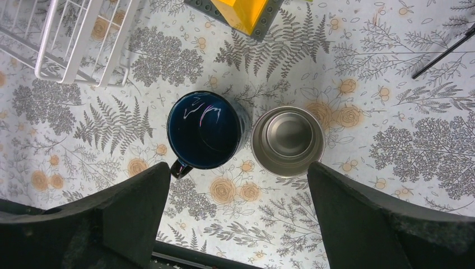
If the image is cropped to the columns between its right edge and the steel mug at 287,140's center, is the navy mug at 204,137's center inside the crop?

no

Were the steel mug at 287,140 moved across to the gripper's other side, would it appear right of the gripper in the image?

no

Splitting the photo into two halves along a vertical line through the gripper, is the navy mug at 204,137 found in the right or left part?

left

